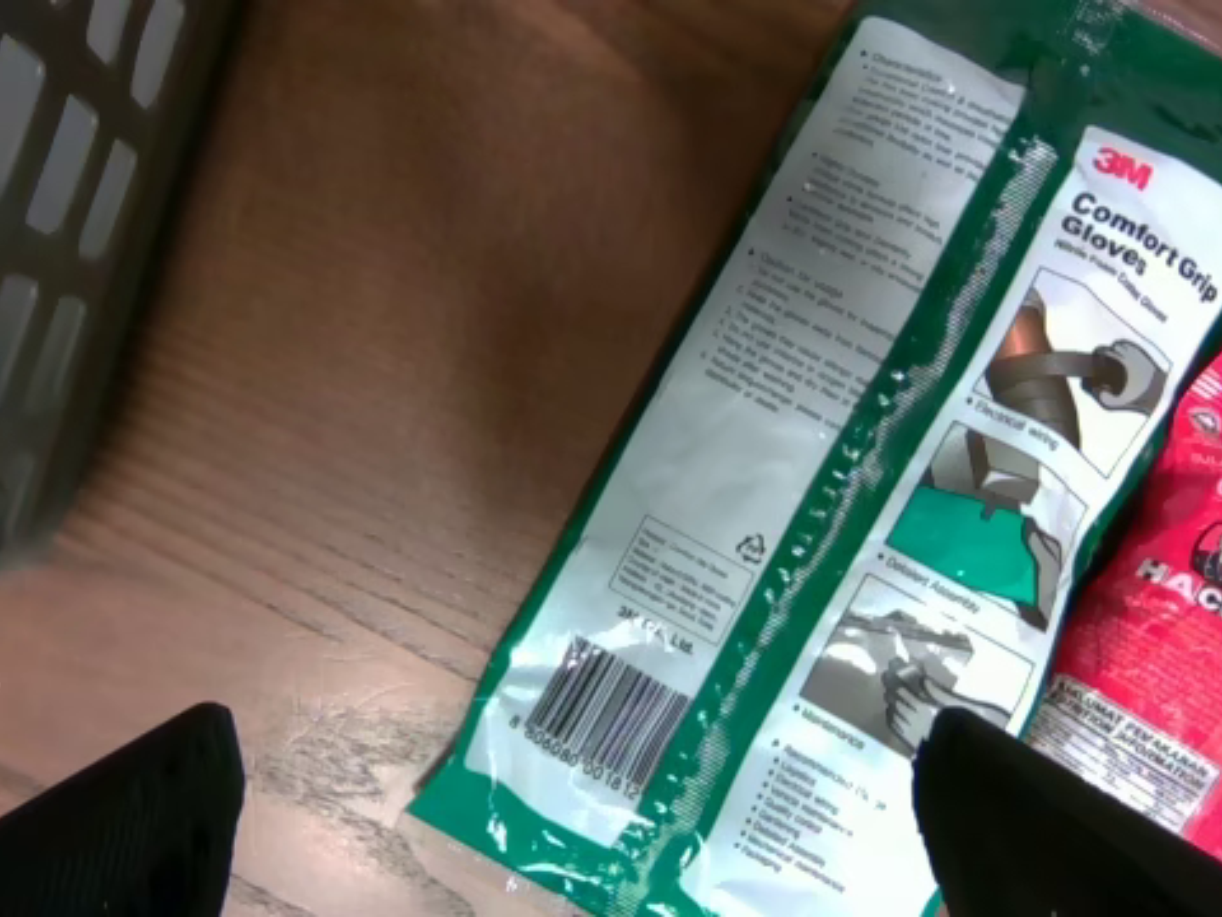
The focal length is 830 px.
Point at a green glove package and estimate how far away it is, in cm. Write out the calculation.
Position in the image: (1034, 189)
Edges: (665, 351), (1080, 573)
Apparent size = √((1080 − 665)² + (573 − 351)²) = 471 px
Physical size ≈ 13.0 cm
Depth = focal length × physical size / apparent size = 830 × 13.0 / 471 = 22.9 cm
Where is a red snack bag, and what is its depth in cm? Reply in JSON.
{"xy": [1210, 714], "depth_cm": 21.0}
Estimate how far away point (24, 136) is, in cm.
14.7
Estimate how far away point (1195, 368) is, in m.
0.230
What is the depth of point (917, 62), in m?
0.234
